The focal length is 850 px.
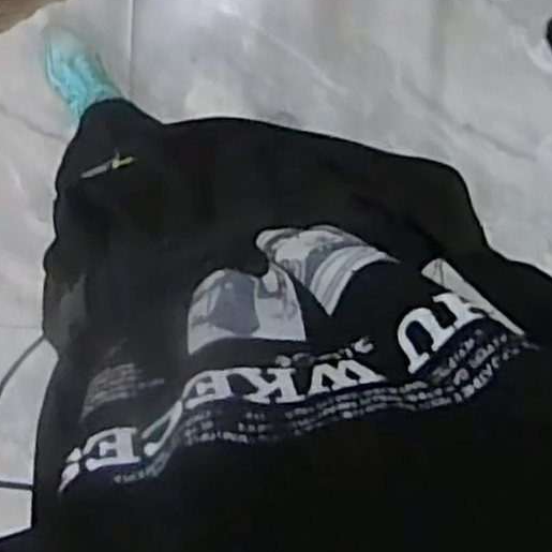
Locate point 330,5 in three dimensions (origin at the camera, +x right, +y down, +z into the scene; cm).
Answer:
(9.3, -45.5, 140.5)

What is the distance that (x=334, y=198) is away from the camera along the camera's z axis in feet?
1.648

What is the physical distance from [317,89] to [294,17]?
5.05 inches

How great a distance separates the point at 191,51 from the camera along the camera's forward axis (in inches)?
55.64

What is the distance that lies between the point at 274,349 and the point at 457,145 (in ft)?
3.901

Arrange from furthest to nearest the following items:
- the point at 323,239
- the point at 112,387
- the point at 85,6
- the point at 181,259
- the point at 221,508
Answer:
the point at 85,6 > the point at 181,259 > the point at 323,239 > the point at 112,387 > the point at 221,508

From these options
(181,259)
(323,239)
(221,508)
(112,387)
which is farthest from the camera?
(181,259)

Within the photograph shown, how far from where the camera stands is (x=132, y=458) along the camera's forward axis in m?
0.342

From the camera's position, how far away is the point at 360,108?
1.449m

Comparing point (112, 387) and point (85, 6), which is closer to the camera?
point (112, 387)

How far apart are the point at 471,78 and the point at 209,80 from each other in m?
0.450

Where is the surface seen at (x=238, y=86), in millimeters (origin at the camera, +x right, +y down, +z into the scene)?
(-63, -321, 1415)

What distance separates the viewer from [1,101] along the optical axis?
1.382 m

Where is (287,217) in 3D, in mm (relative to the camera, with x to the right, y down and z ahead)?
(6, -33, 477)

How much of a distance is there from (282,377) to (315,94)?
3.695ft

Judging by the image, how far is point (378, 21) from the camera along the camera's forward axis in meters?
1.425

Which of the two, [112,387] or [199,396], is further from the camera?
[112,387]

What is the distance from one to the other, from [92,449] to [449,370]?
0.469ft

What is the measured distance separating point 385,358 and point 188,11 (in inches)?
45.75

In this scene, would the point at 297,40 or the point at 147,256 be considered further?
the point at 297,40

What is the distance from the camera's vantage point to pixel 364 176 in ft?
1.778

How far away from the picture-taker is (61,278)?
1.859 ft

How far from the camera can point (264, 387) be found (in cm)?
35.2
